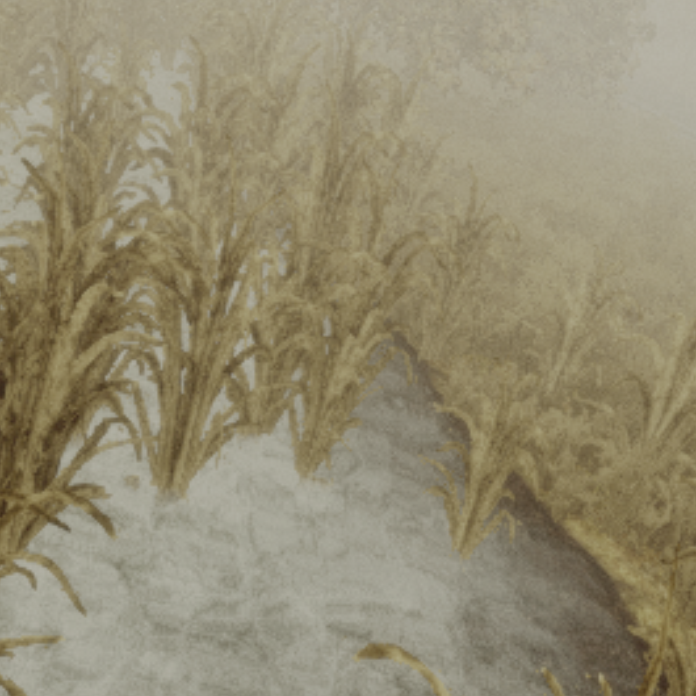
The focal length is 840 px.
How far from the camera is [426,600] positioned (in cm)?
456

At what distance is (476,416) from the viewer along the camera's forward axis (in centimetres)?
600

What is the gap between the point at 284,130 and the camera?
6.65m

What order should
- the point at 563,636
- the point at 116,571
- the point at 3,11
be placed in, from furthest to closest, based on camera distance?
1. the point at 3,11
2. the point at 563,636
3. the point at 116,571

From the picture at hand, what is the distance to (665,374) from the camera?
5023mm

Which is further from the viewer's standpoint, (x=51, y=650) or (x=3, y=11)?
(x=3, y=11)

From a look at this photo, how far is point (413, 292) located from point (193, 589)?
2760mm

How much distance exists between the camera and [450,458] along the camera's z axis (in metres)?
5.62

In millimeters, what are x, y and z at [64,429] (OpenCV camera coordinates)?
(-1245, 331, 3857)

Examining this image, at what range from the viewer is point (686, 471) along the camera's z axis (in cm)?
560

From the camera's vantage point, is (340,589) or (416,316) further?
(416,316)

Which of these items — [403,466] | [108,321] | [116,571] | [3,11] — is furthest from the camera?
[3,11]

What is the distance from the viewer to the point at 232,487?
16.1 feet

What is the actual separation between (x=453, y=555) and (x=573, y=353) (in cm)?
203

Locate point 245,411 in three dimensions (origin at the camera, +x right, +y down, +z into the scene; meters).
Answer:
(-0.59, 0.33, 5.06)

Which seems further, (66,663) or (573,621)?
(573,621)

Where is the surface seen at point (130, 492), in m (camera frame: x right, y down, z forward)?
(-1.15, 0.73, 4.69)

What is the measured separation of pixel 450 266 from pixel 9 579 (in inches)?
142

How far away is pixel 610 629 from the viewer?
4.66 meters

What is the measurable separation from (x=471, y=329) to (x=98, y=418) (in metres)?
2.77

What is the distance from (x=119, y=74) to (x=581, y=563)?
605cm

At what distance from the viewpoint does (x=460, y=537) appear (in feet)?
15.6

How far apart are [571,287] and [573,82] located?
489 inches
